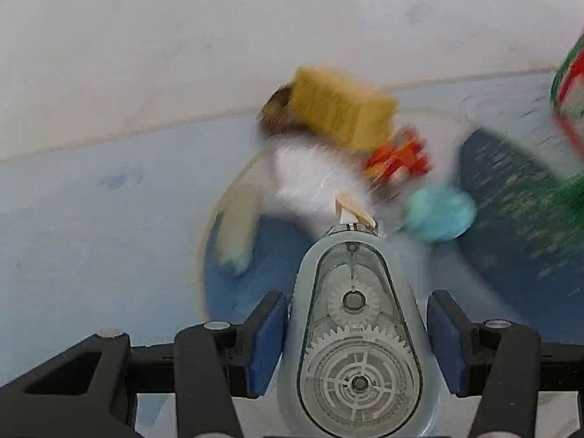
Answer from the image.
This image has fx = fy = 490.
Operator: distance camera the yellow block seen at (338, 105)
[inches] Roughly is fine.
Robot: Around 11 in.
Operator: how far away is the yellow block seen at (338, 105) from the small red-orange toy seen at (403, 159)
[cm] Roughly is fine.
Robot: About 5 cm.
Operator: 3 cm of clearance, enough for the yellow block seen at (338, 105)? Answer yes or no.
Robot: No.
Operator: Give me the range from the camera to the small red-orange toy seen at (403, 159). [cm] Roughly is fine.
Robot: 30 cm or so.
